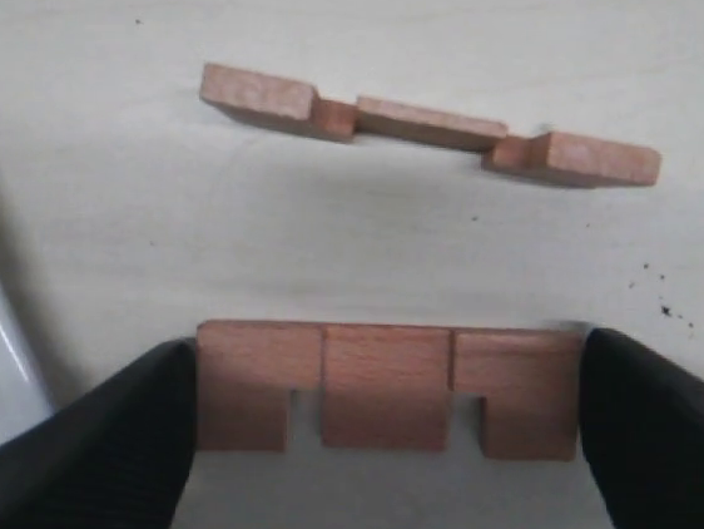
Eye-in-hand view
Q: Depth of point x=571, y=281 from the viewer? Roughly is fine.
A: 13 centimetres.
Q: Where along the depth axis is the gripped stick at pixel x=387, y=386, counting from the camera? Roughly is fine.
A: 12 centimetres.
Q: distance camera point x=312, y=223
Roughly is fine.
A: 13 centimetres.
